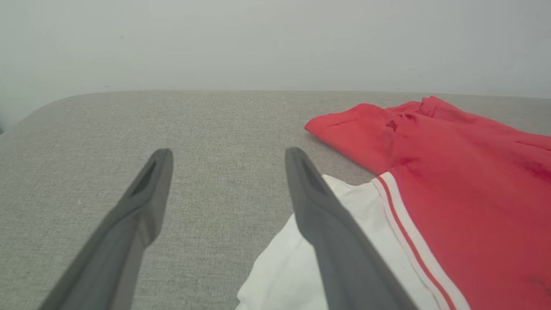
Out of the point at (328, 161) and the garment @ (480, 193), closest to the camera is the garment @ (480, 193).
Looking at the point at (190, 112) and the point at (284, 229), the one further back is the point at (190, 112).
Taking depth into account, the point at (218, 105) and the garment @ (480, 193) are 30.4 centimetres apart.
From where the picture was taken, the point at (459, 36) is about 56.9 centimetres away.
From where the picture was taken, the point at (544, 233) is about 22.9 centimetres away.
